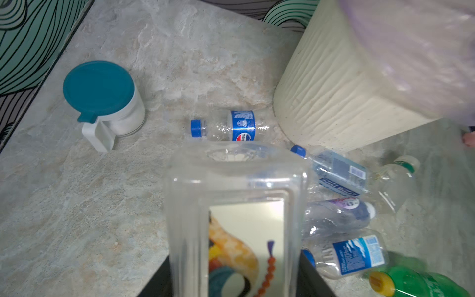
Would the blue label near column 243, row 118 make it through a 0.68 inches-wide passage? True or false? false
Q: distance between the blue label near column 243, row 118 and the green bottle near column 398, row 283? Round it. 14 inches
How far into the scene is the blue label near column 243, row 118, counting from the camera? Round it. 11 inches
